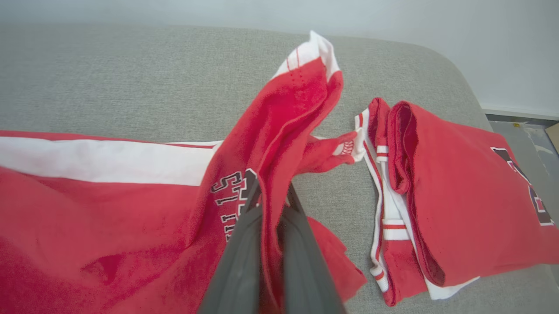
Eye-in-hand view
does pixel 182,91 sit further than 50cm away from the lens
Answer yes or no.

no

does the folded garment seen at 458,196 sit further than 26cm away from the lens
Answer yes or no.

no

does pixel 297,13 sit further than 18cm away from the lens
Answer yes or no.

yes

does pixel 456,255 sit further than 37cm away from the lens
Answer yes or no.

no

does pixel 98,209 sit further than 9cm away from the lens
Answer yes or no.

yes

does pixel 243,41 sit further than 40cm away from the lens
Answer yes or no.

no

